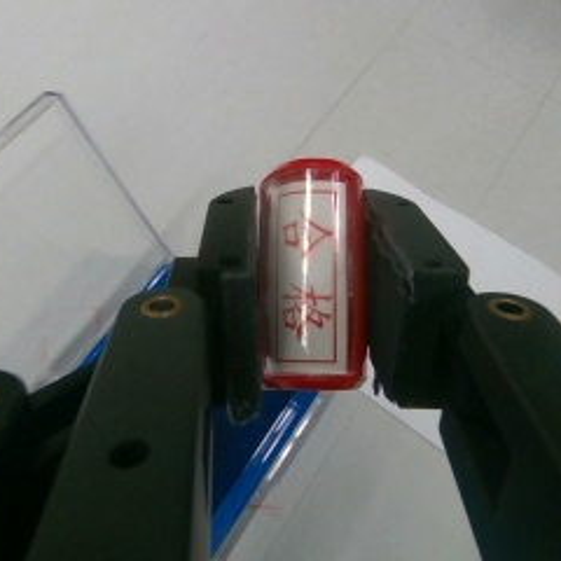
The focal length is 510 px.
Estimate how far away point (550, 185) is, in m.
0.261
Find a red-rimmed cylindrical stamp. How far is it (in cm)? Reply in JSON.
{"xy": [312, 281], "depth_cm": 10.2}
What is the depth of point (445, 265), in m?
0.083
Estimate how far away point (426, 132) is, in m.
0.270
